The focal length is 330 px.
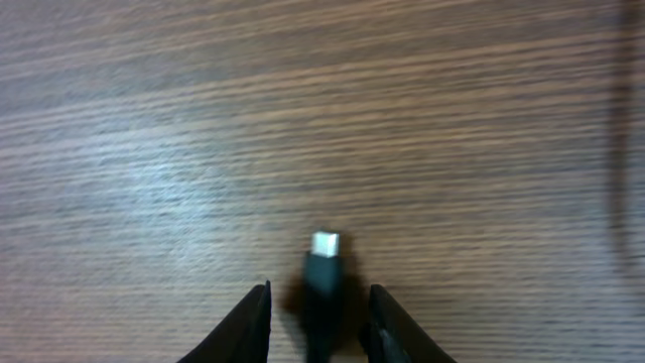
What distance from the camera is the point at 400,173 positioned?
0.321ft

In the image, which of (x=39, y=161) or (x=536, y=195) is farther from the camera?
(x=39, y=161)

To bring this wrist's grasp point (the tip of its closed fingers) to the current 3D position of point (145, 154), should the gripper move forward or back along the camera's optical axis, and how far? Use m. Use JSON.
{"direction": "forward", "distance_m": 0.017}

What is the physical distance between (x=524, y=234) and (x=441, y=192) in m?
0.025

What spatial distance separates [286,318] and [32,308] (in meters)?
0.094

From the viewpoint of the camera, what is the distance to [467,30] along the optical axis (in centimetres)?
9.7

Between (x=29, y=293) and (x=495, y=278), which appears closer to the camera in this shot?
(x=495, y=278)

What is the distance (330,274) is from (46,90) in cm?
12.4

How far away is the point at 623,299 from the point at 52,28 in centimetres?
20.5

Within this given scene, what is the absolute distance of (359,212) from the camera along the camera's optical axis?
99 millimetres

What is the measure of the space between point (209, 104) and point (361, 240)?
6.7 centimetres

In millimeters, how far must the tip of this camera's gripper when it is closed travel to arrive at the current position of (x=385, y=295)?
21

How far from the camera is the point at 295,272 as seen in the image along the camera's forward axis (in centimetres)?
10.2

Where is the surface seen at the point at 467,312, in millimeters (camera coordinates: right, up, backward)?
(42, -38, -93)

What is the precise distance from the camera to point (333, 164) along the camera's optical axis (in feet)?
0.333

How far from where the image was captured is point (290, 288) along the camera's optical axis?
102 millimetres

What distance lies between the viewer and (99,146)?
0.379ft

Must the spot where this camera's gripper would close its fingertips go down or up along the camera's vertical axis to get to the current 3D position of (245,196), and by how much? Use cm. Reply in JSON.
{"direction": "up", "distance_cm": 3.0}

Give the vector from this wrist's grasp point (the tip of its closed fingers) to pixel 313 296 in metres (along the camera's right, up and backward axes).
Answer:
(-0.001, -0.001, -0.005)

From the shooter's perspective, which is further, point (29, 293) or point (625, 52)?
point (29, 293)

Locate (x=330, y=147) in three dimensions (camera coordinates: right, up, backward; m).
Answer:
(0.003, 0.010, -0.102)

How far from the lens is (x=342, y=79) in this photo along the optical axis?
0.335 feet

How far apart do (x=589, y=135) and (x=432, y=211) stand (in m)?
0.047

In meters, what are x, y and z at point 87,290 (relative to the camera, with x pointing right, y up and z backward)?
(-0.081, -0.039, -0.113)

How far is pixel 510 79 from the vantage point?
0.309 ft
